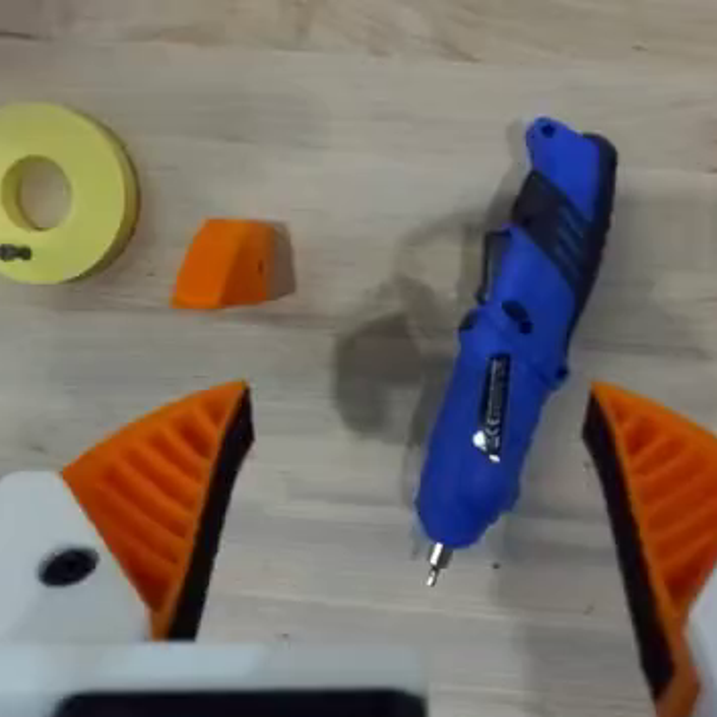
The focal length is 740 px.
**Check the length of the blue screwdriver. [millimeters] A rough figure will do.**
204 mm

**Can you tell whether the blue screwdriver is broader than 39 mm?**
yes

